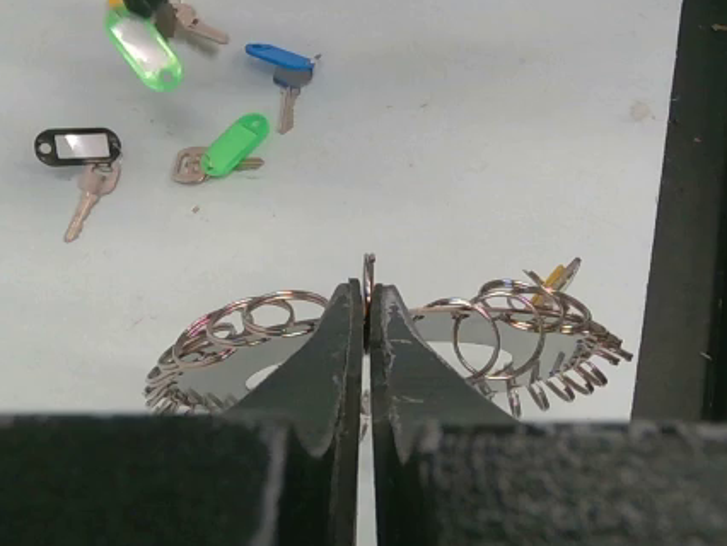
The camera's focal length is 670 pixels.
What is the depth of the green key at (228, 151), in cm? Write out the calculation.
Physical size ~ 4.9 cm
Edge pixels: (206, 174), (264, 116)
Size in the image = sqrt((264 - 206)**2 + (174 - 116)**2) = 82 px
Depth = focal length * physical size / size in the image = 670 * 4.9 / 82 = 40.0 cm
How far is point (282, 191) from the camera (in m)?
0.38
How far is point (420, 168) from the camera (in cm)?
37.6
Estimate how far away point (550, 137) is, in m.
0.38
